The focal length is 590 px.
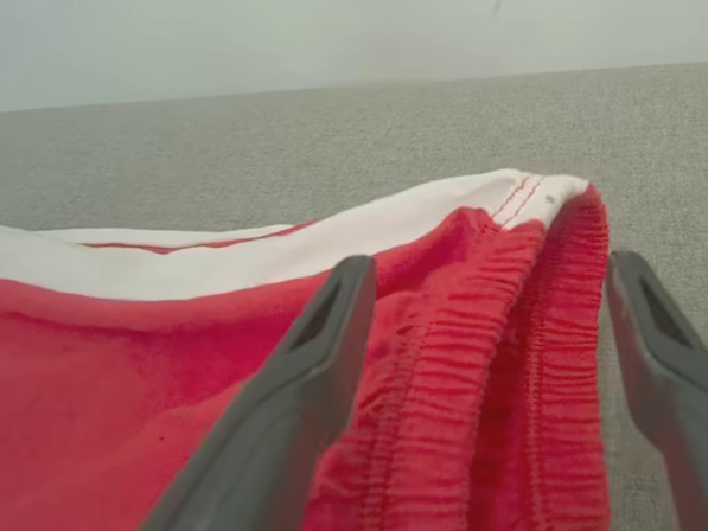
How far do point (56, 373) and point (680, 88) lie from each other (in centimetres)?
31.6

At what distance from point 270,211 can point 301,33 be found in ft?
1.226

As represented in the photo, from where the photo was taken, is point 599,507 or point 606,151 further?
point 606,151

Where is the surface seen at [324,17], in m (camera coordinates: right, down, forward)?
(-0.027, -0.238, 0.583)

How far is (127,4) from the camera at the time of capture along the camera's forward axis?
2.139ft

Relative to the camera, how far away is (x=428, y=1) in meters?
0.534

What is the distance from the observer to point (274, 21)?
604mm

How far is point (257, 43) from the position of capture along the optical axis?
62.6 cm

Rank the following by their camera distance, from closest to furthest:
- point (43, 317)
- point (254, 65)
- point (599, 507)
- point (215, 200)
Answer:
point (599, 507), point (43, 317), point (215, 200), point (254, 65)

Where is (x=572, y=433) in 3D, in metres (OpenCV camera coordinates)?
(0.051, 0.041, 0.134)

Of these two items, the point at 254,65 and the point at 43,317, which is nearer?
the point at 43,317

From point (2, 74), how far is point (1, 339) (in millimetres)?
634

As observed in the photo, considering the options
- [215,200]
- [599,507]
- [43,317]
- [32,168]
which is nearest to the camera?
[599,507]

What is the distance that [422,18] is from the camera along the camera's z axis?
1.785 ft

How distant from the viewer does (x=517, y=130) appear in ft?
0.977

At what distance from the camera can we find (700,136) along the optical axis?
0.248 metres

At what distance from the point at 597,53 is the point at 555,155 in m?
0.297

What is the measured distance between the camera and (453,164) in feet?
0.925

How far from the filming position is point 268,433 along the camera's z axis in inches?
3.09

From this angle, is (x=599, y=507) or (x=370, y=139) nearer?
(x=599, y=507)

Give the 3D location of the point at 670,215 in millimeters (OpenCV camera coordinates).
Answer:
(124, -20, 211)

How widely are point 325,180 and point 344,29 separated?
1.113ft

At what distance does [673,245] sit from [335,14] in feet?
1.525
